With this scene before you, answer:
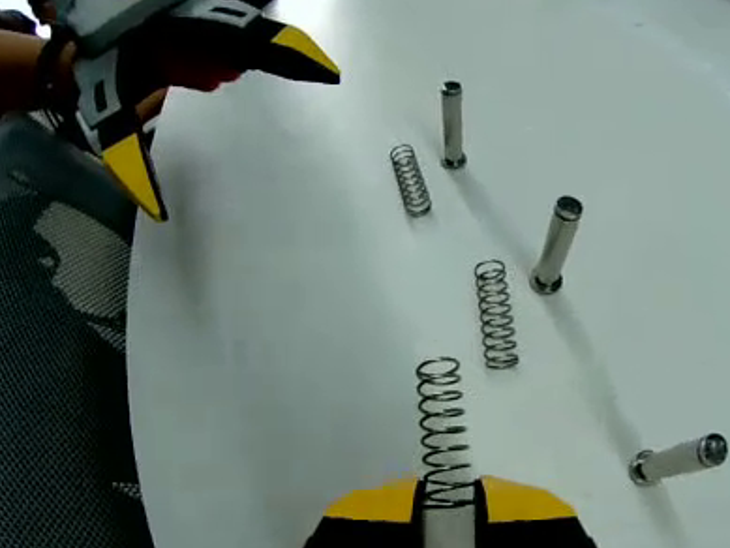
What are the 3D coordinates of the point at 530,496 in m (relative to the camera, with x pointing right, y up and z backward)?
(0.039, -0.056, -0.081)

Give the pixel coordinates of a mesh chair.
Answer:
(32, 393)

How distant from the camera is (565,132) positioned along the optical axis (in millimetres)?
243

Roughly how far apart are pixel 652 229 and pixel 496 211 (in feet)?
0.32

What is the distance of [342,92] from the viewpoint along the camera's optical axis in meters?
0.32

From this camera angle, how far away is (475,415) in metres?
0.16

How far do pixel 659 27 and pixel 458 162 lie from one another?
0.43 meters

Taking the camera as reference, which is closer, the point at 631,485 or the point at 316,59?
the point at 631,485

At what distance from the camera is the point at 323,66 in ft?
0.62

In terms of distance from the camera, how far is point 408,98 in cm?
29.4

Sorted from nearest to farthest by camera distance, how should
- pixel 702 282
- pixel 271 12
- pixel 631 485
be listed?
pixel 631 485 < pixel 702 282 < pixel 271 12

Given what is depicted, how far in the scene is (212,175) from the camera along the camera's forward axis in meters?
0.29

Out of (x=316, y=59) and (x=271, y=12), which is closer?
(x=316, y=59)

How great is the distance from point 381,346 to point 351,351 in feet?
0.05

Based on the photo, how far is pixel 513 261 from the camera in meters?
0.20

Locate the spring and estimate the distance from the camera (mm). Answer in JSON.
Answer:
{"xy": [443, 423], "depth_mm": 160}

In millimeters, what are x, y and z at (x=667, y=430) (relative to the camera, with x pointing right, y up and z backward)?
(133, -71, -130)

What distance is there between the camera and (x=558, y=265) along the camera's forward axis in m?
0.16

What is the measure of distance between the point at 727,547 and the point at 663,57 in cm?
45.8
